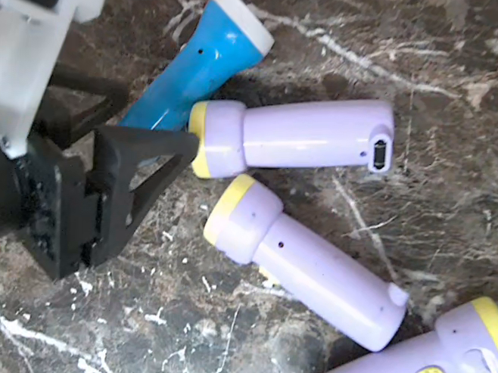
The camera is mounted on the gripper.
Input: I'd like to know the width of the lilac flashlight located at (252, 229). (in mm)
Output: 35
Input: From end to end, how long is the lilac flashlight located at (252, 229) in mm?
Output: 118
